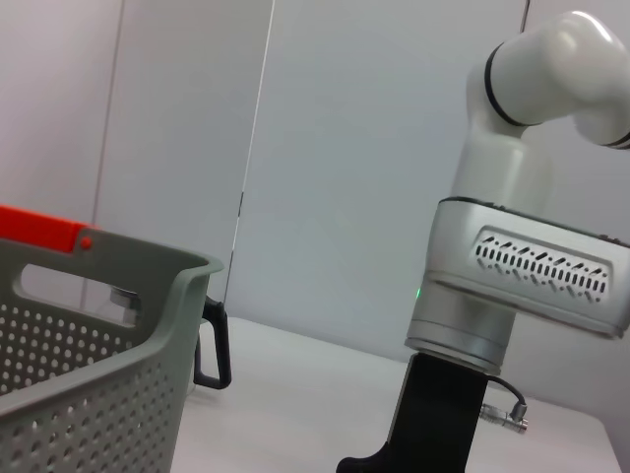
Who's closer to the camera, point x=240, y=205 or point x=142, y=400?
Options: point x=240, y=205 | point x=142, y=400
point x=142, y=400
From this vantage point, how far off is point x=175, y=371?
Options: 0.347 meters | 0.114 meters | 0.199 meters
0.347 meters
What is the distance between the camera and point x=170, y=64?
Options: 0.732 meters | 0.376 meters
0.732 meters
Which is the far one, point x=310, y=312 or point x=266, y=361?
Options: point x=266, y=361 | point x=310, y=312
point x=310, y=312
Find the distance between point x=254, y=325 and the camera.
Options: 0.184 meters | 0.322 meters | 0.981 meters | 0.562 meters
0.981 meters
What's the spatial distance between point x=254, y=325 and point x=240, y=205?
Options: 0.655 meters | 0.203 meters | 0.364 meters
0.203 meters
